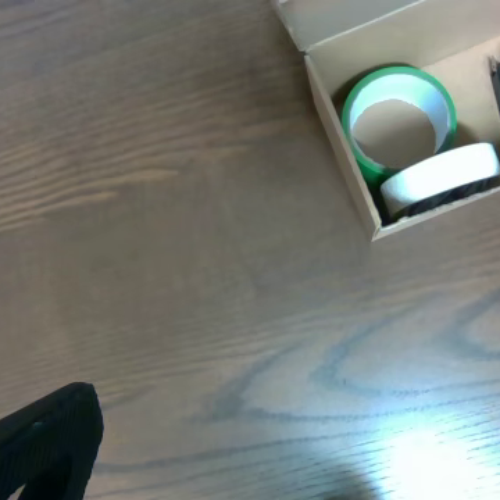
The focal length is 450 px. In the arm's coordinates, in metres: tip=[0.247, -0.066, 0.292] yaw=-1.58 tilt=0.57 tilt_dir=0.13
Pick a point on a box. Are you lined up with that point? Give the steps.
Box: pixel (354, 35)
Where the gripper would land: (333, 326)
Error right in the picture ≈ 0.018 m
Error up in the picture ≈ 0.211 m
Picture right, in the arm's axes = (cos(yaw), sin(yaw)) = (cos(-1.58), sin(-1.58)) = (-0.009, -1.000)
Picture up, in the arm's axes = (-sin(yaw), cos(yaw)) = (1.000, -0.009)
Move = error right · picture right + error up · picture up = 0.018 · (-0.009, -1.000) + 0.211 · (1.000, -0.009) = (0.211, -0.020) m
New position = tip + move = (0.247, -0.066) + (0.211, -0.020) = (0.458, -0.086) m
Distance to move = √(0.211² + (-0.020)²) = 0.212 m
Lined up (within 0.02 m)? 0.212 ≥ 0.02, so no
